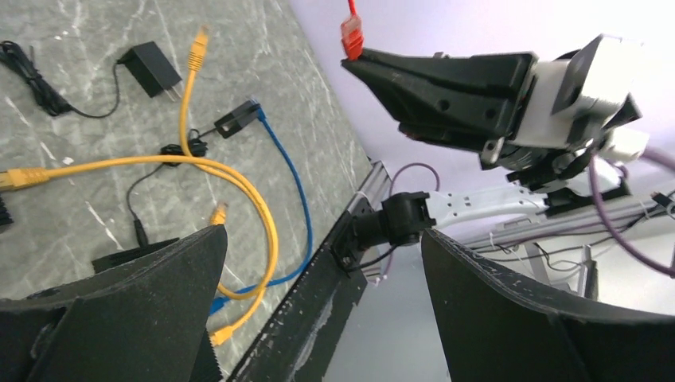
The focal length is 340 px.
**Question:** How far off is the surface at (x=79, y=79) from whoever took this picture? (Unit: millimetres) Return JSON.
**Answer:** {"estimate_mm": 319}

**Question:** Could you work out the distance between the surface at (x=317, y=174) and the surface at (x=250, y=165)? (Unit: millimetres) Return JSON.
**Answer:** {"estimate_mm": 166}

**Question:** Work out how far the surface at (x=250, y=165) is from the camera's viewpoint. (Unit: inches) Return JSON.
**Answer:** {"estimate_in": 18.9}

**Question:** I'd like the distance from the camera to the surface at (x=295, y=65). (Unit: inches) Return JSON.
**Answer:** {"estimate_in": 26.8}

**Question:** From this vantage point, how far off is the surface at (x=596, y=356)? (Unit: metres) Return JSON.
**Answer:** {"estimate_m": 0.052}

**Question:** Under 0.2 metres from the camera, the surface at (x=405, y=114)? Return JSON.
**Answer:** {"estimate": false}

